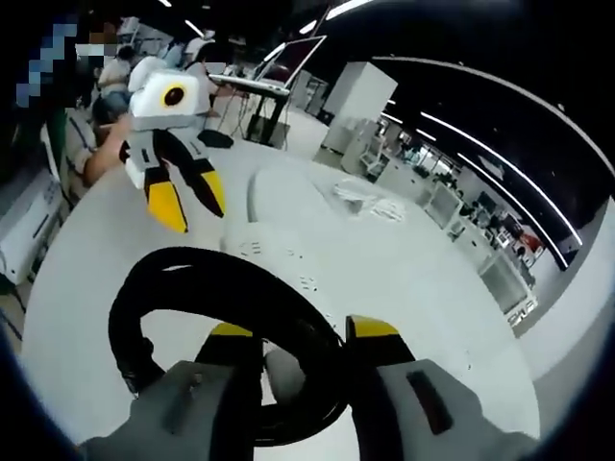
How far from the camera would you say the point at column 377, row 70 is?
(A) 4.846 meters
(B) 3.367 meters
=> B
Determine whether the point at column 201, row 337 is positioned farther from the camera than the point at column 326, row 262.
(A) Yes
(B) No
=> B
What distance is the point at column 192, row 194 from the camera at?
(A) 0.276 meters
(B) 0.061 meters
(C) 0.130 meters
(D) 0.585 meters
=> A
